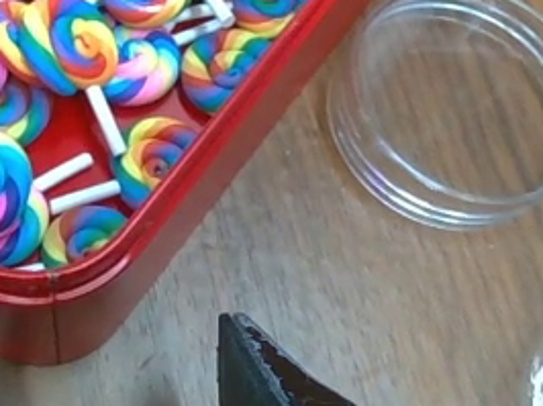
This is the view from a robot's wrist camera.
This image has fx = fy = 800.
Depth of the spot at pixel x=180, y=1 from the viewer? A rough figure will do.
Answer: 191 millimetres
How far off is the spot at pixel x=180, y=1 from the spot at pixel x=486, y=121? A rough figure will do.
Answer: 90 millimetres
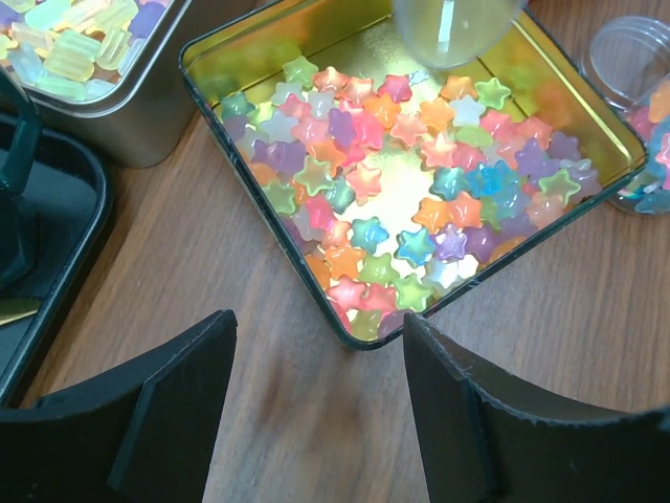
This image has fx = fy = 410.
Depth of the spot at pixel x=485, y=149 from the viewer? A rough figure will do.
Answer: 240 millimetres
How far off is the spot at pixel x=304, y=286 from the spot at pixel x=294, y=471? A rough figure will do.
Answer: 92 millimetres
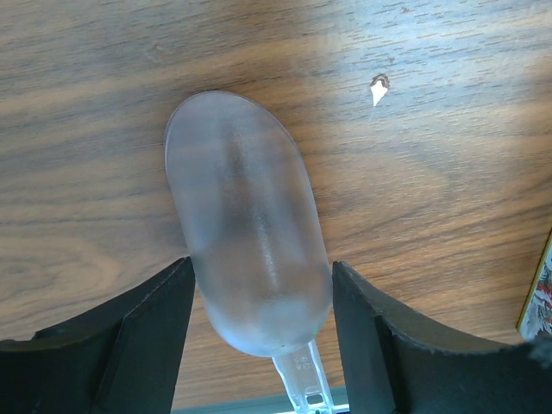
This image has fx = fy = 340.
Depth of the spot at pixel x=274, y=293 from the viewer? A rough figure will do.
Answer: 128 millimetres
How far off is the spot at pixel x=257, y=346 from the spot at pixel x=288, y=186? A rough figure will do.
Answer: 64 millimetres
